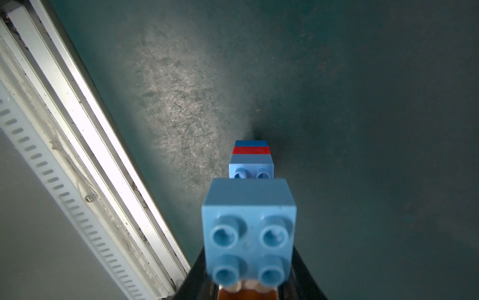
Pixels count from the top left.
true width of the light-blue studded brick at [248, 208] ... 3 centimetres
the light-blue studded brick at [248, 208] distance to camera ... 6 centimetres
